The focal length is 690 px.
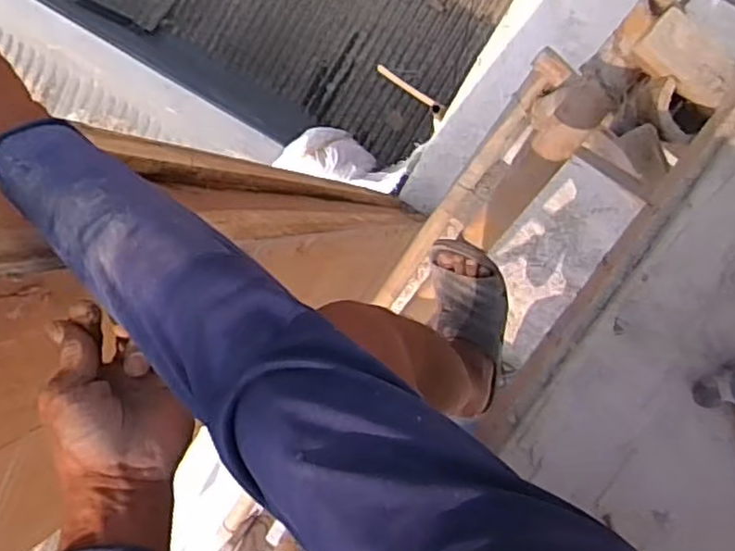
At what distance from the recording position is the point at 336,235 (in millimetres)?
1221

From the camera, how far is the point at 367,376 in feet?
1.075

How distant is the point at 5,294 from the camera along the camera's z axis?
0.419 metres

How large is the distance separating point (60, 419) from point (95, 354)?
0.195 ft

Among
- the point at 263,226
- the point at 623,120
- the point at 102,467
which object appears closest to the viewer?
the point at 102,467

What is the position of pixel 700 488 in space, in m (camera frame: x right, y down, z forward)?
(0.249, 0.159, 0.495)

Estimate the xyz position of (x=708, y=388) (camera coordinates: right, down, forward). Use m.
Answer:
(0.238, 0.079, 0.462)

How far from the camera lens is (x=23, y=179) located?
0.435m

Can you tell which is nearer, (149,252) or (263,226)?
(149,252)

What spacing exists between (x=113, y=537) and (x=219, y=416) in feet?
0.429

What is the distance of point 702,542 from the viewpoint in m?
0.499

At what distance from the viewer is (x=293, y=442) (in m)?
0.303

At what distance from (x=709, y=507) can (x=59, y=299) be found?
1.599ft

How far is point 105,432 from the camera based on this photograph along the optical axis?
1.387 ft

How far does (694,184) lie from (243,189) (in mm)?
901

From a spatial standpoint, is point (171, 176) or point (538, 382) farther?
point (171, 176)

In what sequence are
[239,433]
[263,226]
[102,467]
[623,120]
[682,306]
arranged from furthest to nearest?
[263,226] > [623,120] > [682,306] > [102,467] > [239,433]

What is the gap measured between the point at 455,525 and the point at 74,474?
26.1cm

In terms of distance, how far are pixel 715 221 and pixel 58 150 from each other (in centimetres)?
43.8

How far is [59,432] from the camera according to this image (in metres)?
0.424

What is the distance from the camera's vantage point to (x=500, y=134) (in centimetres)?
207.6

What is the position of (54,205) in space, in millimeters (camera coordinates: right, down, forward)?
(-185, -42, 423)

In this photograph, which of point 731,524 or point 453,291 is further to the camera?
point 453,291
